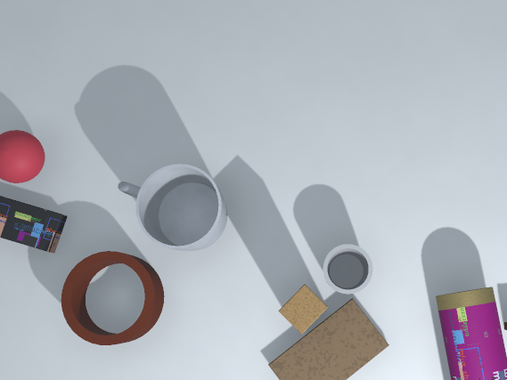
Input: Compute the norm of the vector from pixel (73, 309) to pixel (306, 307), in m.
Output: 0.250m
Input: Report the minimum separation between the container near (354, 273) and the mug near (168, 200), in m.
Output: 0.113m
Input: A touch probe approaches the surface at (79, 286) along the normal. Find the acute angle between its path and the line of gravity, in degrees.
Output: 90°
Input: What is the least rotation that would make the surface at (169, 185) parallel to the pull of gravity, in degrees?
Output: 5°
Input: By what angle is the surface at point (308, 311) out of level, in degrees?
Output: 0°
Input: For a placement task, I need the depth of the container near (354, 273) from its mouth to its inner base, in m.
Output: 0.048m
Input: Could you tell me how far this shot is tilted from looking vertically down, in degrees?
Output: 10°
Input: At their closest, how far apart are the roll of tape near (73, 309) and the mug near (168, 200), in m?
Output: 0.029m
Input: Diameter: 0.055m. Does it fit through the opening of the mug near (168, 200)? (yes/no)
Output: Yes
